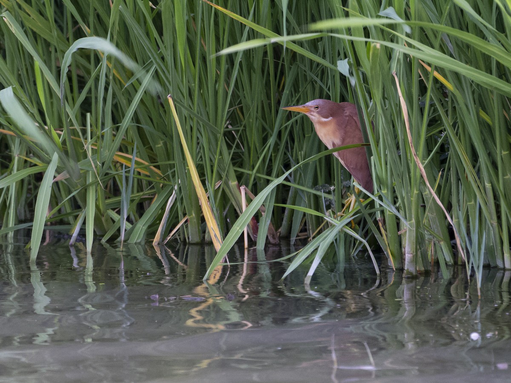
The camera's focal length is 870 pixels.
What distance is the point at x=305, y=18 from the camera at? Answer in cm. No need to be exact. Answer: about 155 cm
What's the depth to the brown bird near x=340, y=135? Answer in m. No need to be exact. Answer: about 1.51 m
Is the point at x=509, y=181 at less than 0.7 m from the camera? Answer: nope
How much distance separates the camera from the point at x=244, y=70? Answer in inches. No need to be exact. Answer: about 61 in
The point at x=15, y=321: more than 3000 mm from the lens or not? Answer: nope
